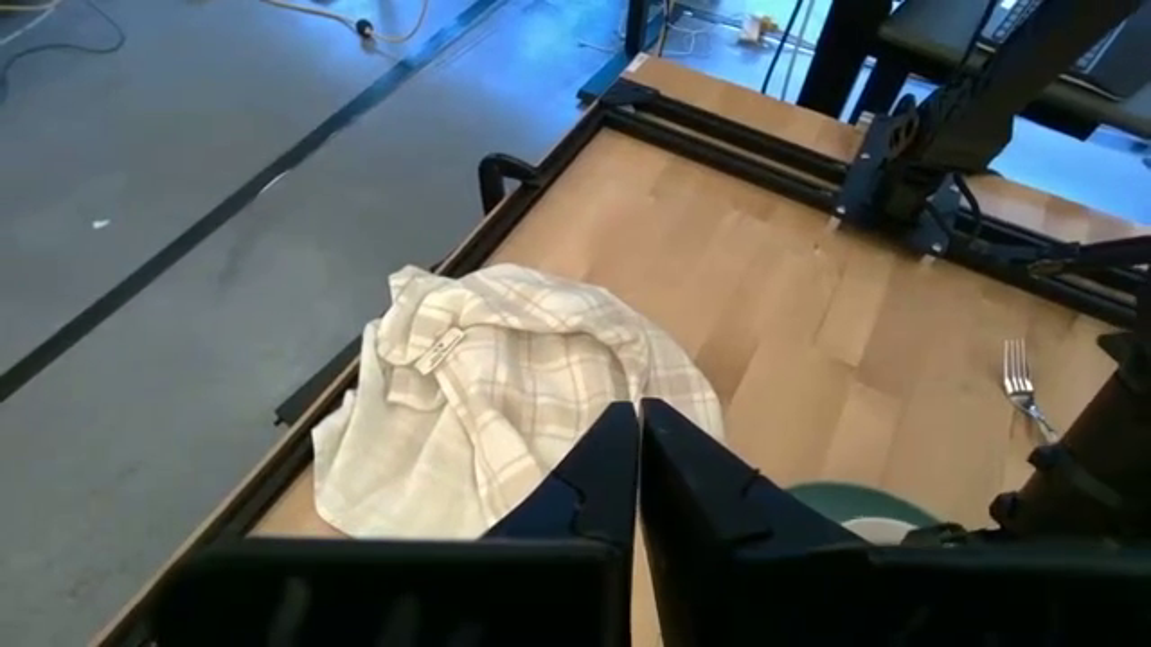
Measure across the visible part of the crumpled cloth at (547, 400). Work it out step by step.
True span ≈ 32.1 cm
Endpoints: (341, 404), (715, 397)
Span in the image = √((715 - 341)² + (404 - 397)²) = 374 px
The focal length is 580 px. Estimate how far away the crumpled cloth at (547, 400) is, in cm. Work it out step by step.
Depth = focal length × true span / span in the image = 580 × 32.1 / 374 = 49.8 cm
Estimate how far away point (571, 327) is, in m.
0.52
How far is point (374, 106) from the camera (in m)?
2.10
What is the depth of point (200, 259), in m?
1.67
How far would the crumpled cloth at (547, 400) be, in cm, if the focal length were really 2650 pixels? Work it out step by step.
Depth = focal length × true span / span in the image = 2650 × 32.1 / 374 = 227.4 cm
